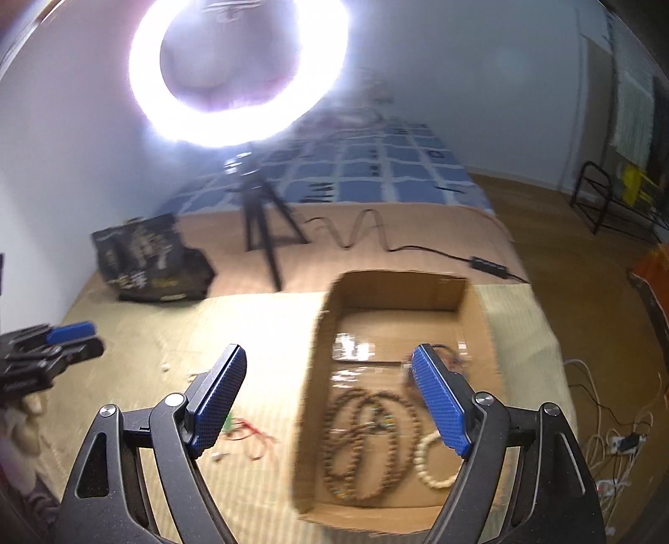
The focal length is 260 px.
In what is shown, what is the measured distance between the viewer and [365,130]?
94.0cm

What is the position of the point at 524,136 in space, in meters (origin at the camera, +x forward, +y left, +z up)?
(1.100, -1.245, 0.907)

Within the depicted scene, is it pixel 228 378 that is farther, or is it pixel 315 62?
pixel 315 62

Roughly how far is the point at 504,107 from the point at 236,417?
1.83 meters

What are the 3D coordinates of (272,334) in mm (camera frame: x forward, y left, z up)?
(321, 73, -72)

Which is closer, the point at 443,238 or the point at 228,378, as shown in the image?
the point at 228,378

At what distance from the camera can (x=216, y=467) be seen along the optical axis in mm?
200

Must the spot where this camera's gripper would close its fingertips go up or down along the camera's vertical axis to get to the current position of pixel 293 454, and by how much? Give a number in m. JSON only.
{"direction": "down", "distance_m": 0.099}

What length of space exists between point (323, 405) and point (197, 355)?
18.6cm

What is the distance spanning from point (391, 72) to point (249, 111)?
4.287ft

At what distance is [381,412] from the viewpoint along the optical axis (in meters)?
0.23

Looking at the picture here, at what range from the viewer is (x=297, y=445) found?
0.560 ft

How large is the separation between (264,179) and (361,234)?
20.2cm

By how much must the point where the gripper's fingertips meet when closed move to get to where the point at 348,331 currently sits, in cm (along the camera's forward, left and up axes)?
(17.8, -2.2, -2.7)

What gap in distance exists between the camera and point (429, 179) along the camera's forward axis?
639 millimetres

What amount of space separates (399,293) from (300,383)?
15.8cm

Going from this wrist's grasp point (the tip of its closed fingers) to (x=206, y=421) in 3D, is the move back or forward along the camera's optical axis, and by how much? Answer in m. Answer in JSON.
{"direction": "back", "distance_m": 0.061}

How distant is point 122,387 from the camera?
26.3cm

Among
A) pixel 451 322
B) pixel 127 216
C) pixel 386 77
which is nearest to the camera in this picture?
pixel 451 322

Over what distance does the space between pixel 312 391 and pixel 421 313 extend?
174 millimetres

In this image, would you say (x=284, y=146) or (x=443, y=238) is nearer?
(x=443, y=238)

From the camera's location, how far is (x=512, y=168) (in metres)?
1.29

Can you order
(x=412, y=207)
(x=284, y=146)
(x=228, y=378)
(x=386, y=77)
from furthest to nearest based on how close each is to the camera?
1. (x=386, y=77)
2. (x=284, y=146)
3. (x=412, y=207)
4. (x=228, y=378)

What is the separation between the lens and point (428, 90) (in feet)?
3.57

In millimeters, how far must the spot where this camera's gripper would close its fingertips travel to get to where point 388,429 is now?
154

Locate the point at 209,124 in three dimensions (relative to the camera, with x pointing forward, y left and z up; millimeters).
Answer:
(250, 147, 188)

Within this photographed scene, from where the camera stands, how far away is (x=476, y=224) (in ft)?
1.49
